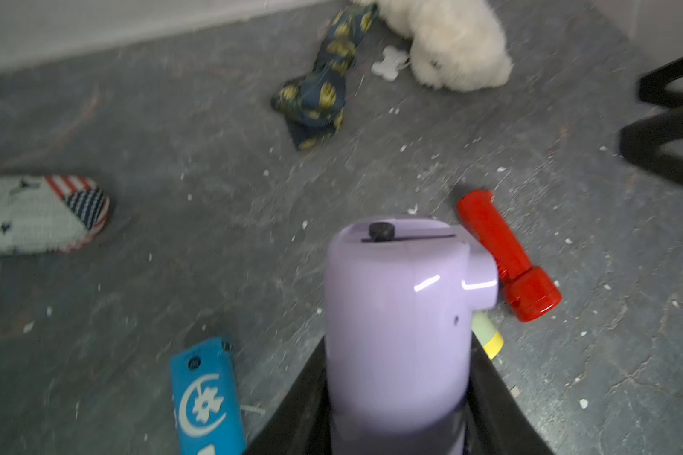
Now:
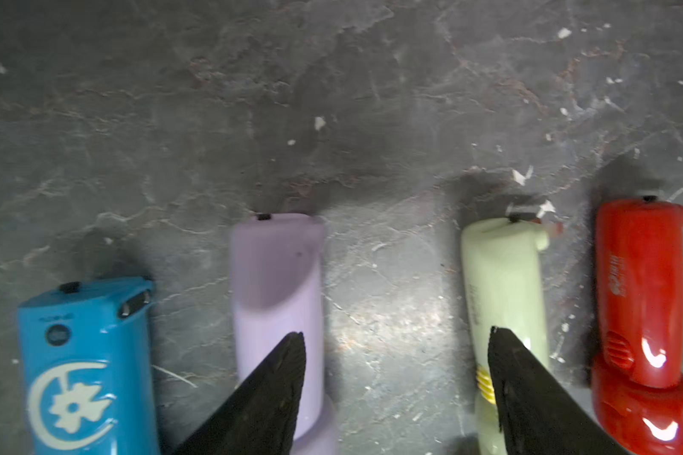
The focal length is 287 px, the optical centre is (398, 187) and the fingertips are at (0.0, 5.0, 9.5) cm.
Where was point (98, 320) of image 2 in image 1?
[215, 347]
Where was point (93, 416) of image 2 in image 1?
[215, 409]
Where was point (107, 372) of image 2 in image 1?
[220, 382]
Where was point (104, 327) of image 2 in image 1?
[218, 351]
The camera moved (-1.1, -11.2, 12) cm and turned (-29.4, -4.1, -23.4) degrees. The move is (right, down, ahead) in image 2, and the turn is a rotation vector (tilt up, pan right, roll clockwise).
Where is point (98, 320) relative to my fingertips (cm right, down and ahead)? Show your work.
In image 1: (215, 347)
Lens distortion: small
With the camera's turn undone = (215, 347) rotated by (29.4, 4.1, 23.4) degrees = (240, 117)
Shift in y = 117 − 320 = -203 px
Pixels from centre = 117 − 187 = -70 px
Depth = (focal length × move down − pixels from centre × move ahead) ÷ shift = (287 × (-11.2) − (-70) × 12) ÷ (-203) = (-3214.4 − (-840)) ÷ (-203) = -2374.4 ÷ (-203) = 11.7 cm
Right of the camera ≈ -12.3 cm
Down from the camera ≈ 5.1 cm
From the fingertips = (right, down, depth) − fingertips = (-12.3, 5.1, 11.7) − (0.0, 5.0, 9.5) = (-12.3, 0.1, 2.2) cm
Would closing now pinch that exact spot? no
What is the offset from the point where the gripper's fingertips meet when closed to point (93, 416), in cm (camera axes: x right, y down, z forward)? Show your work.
In image 1: (215, 409)
Lens distortion: small
With the camera's turn undone = (215, 409) rotated by (29.4, 4.1, 23.4) degrees = (235, 163)
Shift in y = 163 − 416 = -253 px
Pixels from centre = 163 − 187 = -24 px
Depth = (focal length × move down − pixels from centre × move ahead) ÷ shift = (287 × (-11.2) − (-24) × 12) ÷ (-253) = (-3214.4 − (-288)) ÷ (-253) = -2926.4 ÷ (-253) = 11.6 cm
Right of the camera ≈ -12.4 cm
Down from the camera ≈ 8.7 cm
From the fingertips = (right, down, depth) − fingertips = (-12.4, 8.7, 11.6) − (0.0, 5.0, 9.5) = (-12.4, 3.7, 2.1) cm
Would closing now pinch that exact spot? no
